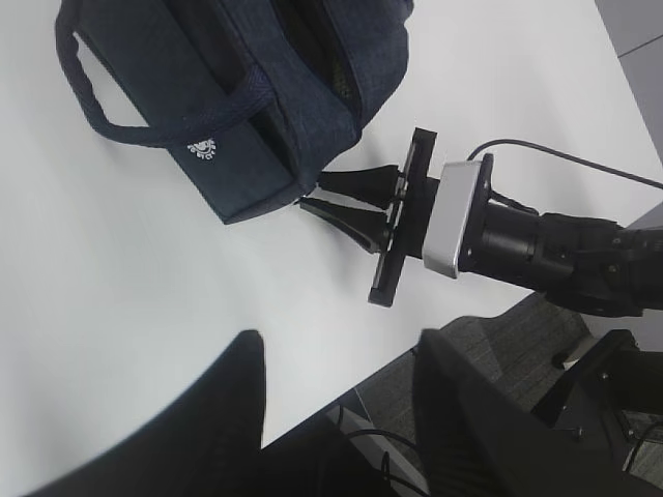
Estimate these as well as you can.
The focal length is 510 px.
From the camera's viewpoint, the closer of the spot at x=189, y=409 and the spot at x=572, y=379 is the spot at x=189, y=409.
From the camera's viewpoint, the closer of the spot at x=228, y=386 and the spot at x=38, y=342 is the spot at x=228, y=386.
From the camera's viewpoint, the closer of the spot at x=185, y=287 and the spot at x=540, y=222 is the spot at x=540, y=222.
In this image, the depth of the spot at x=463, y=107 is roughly fifty-nine centimetres.
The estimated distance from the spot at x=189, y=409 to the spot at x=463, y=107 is fifty-six centimetres.
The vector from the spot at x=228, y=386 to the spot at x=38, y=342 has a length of thirty-four centimetres.
